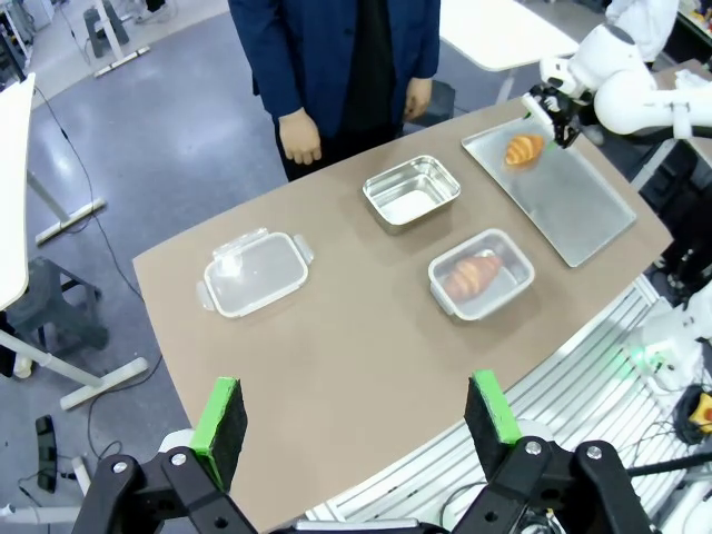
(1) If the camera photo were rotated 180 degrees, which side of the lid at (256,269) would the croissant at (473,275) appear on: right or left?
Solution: Left.
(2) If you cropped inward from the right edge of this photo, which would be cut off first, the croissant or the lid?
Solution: The croissant.
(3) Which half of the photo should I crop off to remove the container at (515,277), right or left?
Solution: Right.
